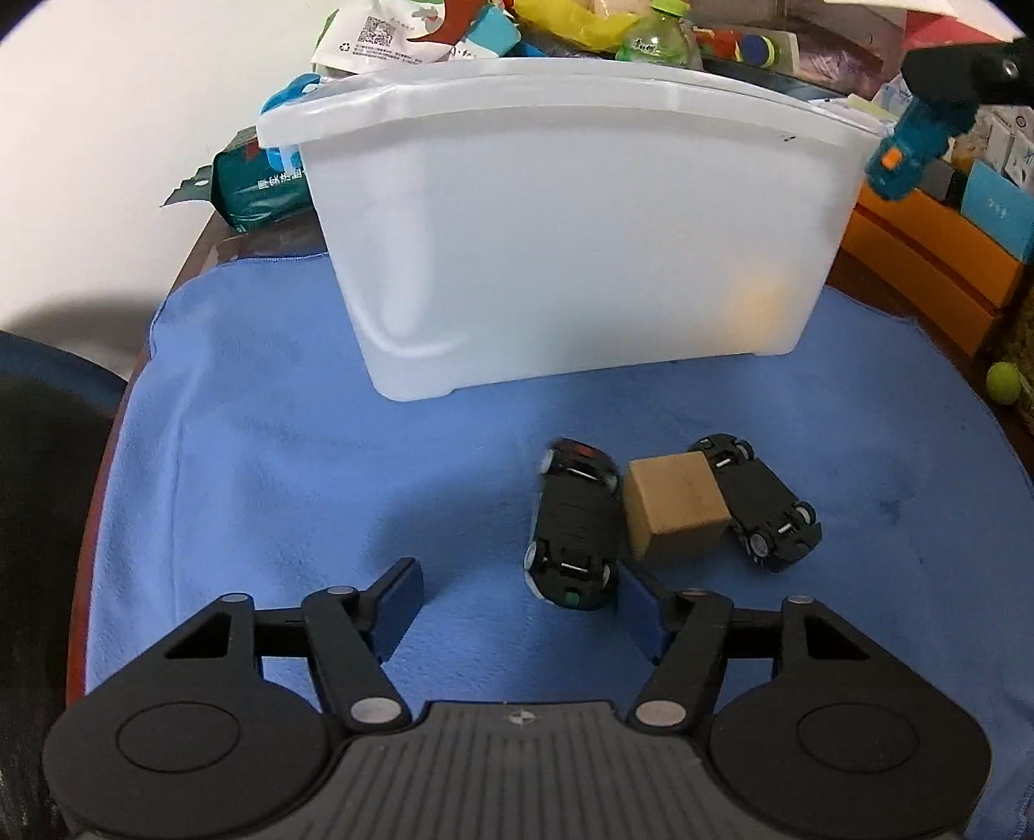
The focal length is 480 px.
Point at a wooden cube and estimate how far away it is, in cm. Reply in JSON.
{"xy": [676, 510], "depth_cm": 15.0}
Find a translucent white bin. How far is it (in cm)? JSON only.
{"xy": [581, 226], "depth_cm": 16.3}
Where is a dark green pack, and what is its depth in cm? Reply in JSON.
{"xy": [258, 188], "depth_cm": 38.0}
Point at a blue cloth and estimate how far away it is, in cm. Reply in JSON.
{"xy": [291, 485], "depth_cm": 18.8}
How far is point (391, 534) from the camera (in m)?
0.175
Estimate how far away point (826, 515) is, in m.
0.175
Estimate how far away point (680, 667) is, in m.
0.070
